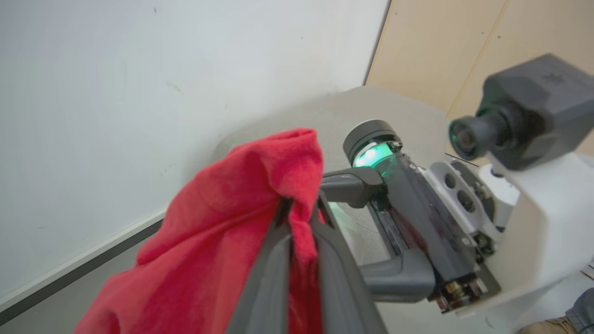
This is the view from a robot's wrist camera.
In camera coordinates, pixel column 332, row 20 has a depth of 0.977m.
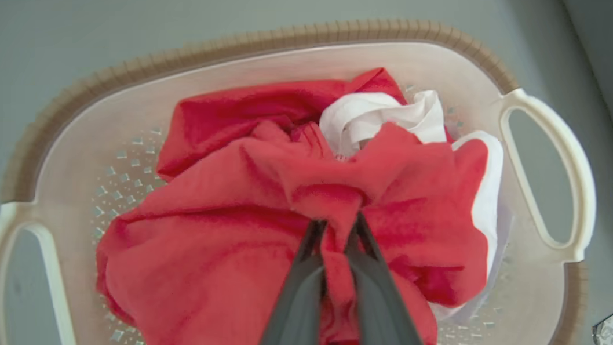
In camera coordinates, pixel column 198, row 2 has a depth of 0.343m.
